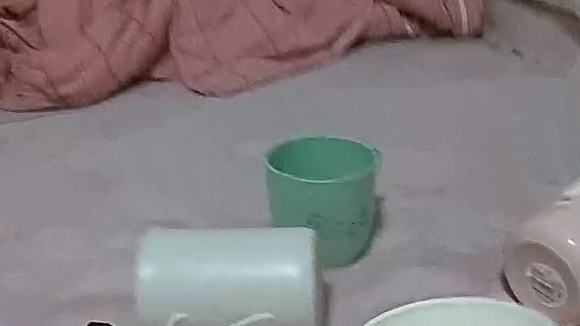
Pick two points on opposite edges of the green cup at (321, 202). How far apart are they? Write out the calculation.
Actual size ≈ 9.1 cm
Edge pixels: (268, 202), (380, 202)
Size in pixels = 380 - 268 = 112 px
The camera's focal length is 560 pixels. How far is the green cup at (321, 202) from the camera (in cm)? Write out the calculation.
Depth = focal length × actual size / size in pixels = 560 × 9.1 / 112 = 45.5 cm
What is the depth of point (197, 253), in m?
0.33
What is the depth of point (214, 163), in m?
0.67
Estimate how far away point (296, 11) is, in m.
1.15
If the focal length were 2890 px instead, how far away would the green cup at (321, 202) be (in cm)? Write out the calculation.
Depth = focal length × actual size / size in pixels = 2890 × 9.1 / 112 = 234.8 cm
